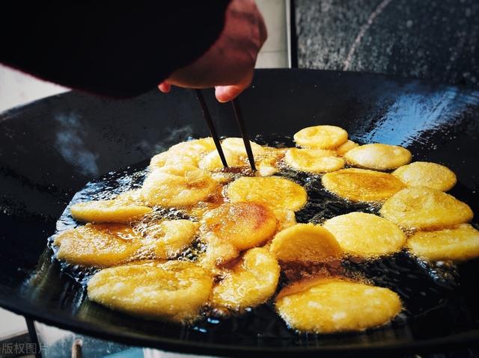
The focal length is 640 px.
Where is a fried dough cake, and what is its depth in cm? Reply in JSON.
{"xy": [337, 305], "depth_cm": 48.0}
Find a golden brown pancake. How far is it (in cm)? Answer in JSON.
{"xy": [153, 289], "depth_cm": 49.5}
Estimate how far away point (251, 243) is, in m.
0.56
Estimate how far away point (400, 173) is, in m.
0.68
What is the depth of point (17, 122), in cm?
68.8
